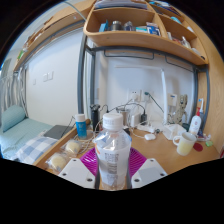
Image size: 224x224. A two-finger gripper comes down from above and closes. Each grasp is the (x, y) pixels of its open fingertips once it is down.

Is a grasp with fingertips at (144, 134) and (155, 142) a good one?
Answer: Yes

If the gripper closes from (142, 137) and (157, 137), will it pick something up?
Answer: Yes

